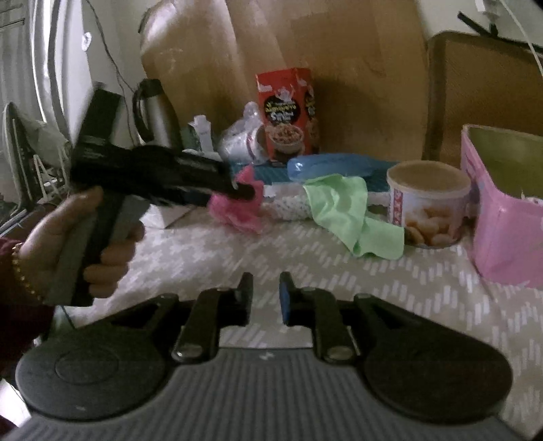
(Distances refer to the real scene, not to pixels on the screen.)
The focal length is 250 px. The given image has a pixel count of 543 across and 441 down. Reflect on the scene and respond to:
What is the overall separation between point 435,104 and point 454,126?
54 mm

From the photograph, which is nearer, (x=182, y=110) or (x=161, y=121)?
(x=161, y=121)

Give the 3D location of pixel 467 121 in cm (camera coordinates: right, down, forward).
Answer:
(36.5, -17.5, 32.0)

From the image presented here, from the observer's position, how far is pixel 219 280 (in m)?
0.21

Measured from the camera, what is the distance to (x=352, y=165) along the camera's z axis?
0.32 m

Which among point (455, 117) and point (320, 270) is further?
point (455, 117)

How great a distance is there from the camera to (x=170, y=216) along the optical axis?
1.040 feet

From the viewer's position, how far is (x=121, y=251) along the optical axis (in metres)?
0.18

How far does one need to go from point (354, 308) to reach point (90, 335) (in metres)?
0.09

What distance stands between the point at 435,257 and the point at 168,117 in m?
0.62

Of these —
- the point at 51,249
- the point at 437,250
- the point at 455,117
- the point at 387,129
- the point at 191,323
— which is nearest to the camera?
the point at 191,323

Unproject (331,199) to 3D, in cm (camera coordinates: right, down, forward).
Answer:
(6.7, -1.9, 24.7)

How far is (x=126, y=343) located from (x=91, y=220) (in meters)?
0.15

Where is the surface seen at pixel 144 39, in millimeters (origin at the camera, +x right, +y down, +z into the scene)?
(-379, -563, 572)

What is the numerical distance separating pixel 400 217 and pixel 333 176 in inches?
3.69

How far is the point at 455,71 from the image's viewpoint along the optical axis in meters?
0.29

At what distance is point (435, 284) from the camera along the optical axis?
14.7 centimetres

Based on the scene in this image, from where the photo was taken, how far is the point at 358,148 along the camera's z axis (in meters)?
0.48

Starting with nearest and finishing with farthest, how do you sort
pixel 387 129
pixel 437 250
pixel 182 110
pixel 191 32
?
pixel 437 250
pixel 387 129
pixel 191 32
pixel 182 110

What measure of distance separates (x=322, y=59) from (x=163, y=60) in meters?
0.47

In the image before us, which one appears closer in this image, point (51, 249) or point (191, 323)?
point (191, 323)

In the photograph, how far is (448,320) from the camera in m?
0.12

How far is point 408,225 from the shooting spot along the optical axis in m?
0.19
